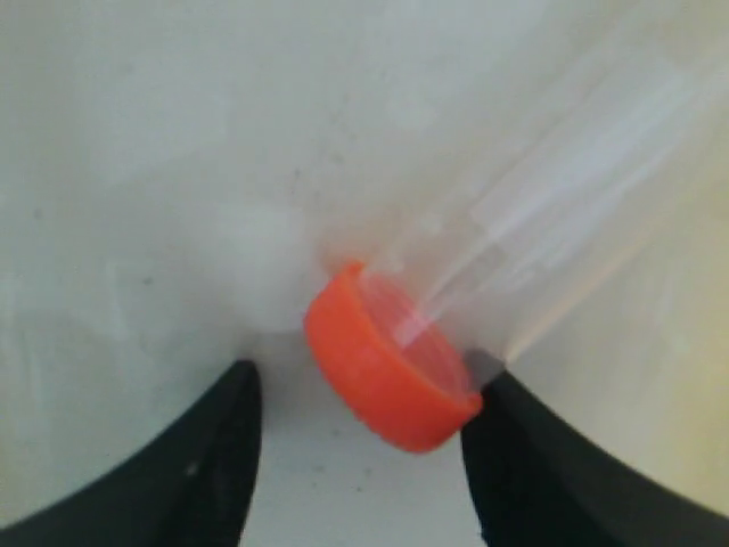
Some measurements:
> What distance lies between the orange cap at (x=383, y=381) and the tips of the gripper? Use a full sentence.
The orange cap at (x=383, y=381) is located 0.034 metres from the end effector's fingertips.
